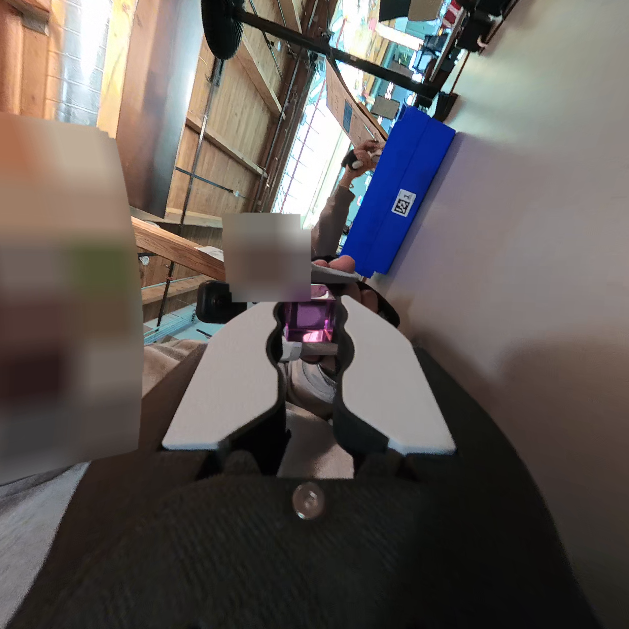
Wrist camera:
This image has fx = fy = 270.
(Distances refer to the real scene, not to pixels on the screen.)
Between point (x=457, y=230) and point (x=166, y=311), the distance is 517.9 cm.
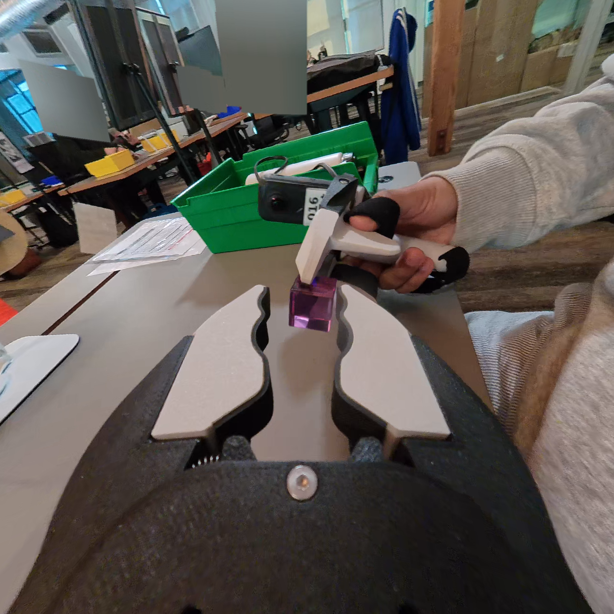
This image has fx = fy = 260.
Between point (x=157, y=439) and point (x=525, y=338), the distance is 33.4 cm.
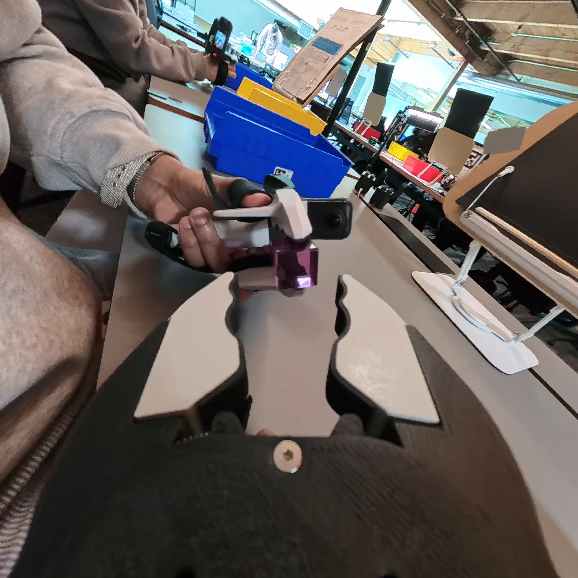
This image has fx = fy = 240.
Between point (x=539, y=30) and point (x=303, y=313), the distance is 796.5 cm.
